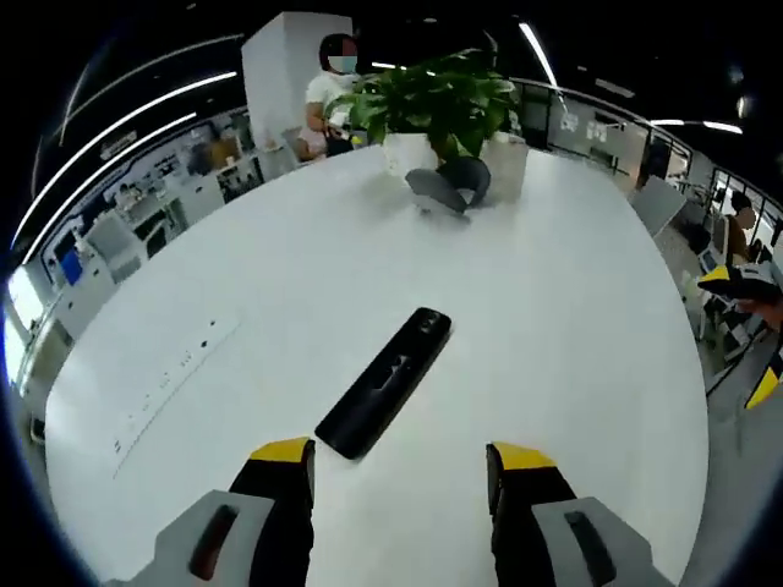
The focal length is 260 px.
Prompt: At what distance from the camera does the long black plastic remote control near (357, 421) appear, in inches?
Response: 7.2 in from the camera.

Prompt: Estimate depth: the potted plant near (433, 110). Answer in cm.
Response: About 35.1 cm.

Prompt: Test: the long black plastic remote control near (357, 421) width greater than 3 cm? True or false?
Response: true

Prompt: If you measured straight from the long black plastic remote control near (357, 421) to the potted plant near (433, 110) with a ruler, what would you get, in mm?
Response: The distance is about 478 mm.

